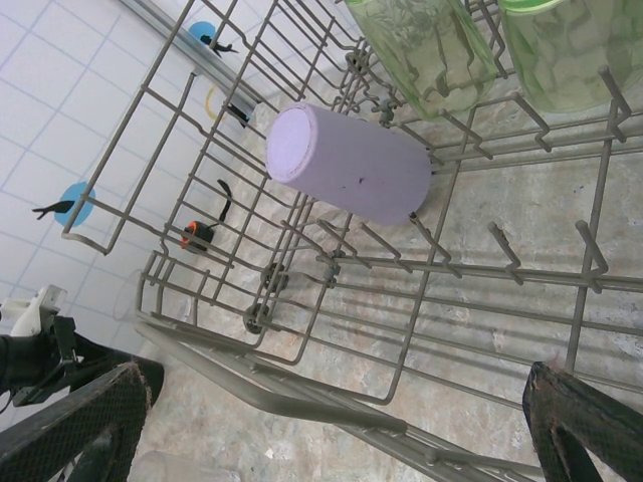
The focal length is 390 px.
Picture-wise, does getting the light green tumbler seen at (559, 39) to the opaque lavender tumbler seen at (367, 170) require moving it down or up?
=> Down
Which way must the light green tumbler seen at (559, 39) move to reach the opaque lavender tumbler seen at (367, 170), left or right?
=> Left
Given a maximum jaw aperture of 1 inch, is the opaque lavender tumbler seen at (367, 170) too wide to be grasped between the jaws?
=> Yep
